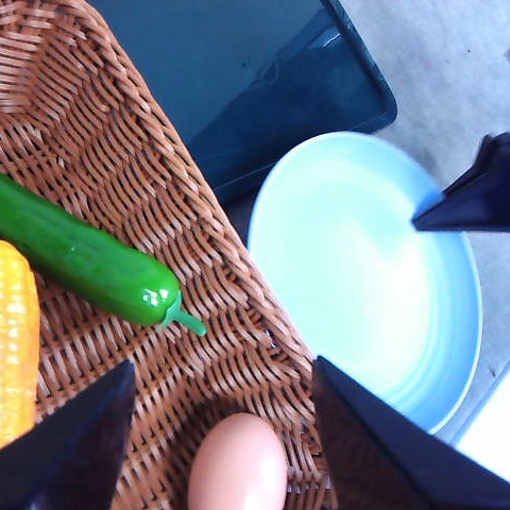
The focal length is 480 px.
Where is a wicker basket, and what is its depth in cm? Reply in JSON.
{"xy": [29, 80], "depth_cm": 24.5}
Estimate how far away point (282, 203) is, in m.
0.329
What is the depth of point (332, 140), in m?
0.337
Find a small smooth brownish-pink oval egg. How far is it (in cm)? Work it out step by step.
Pixel: (239, 472)
Endpoints: (193, 461), (286, 461)
Apparent size = 286 - 193 = 93 px
True size ≈ 4.3 cm
Depth = focal length · true size / apparent size = 480 · 4.3 / 93 = 22.2 cm
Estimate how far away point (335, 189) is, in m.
0.356
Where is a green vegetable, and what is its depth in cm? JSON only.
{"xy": [123, 281], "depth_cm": 21.6}
